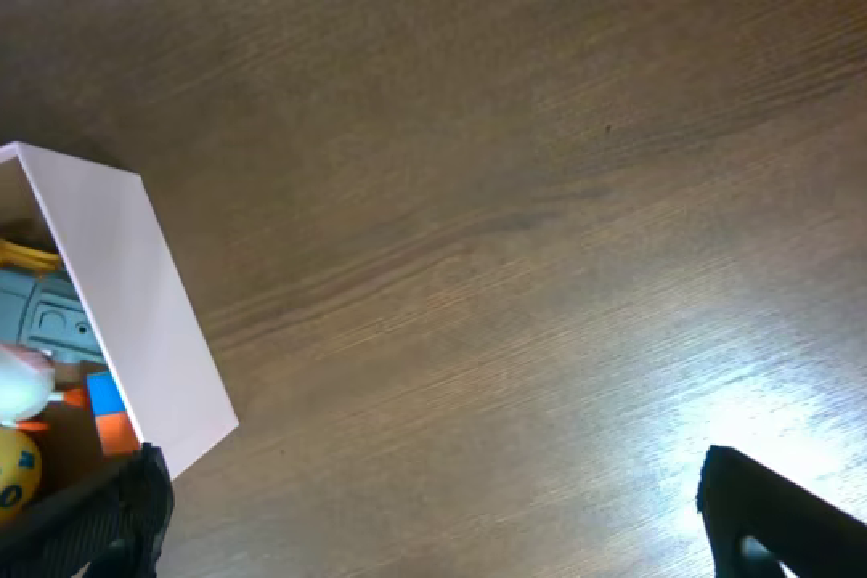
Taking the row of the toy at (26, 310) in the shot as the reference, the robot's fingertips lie below it.
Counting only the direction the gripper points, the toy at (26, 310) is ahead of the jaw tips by 18 cm.
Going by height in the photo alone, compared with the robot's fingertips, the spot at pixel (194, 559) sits lower.
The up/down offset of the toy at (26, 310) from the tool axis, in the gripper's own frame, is 6 cm down.
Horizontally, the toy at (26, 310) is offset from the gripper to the left.
